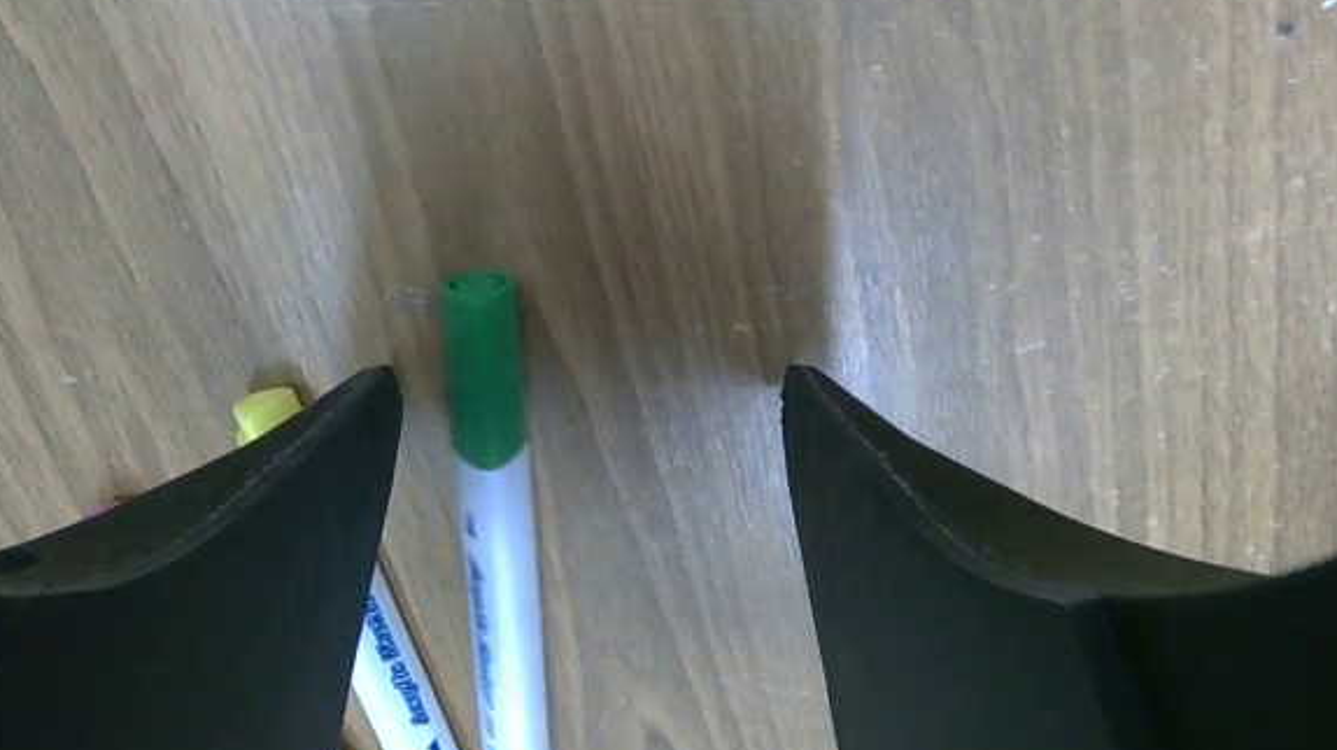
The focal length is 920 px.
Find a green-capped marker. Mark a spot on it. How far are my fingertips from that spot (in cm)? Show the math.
Where the fingertips would meet: pixel (586, 389), depth ≈ 14.9 cm
Green-capped marker: pixel (480, 303), depth ≈ 14.1 cm
Forward = object depth - fingertip depth = 14.1 - 14.9 = -0.8 cm
Right of the fingertips ≈ -1.6 cm
Down from the fingertips ≈ -1.4 cm
Distance = √(forward² + right² + down²) = √((-0.8)² + (-1.6)² + (-1.4)²) = 2.3 cm
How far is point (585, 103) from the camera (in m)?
0.139
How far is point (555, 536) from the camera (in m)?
0.167
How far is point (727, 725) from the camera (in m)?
0.184
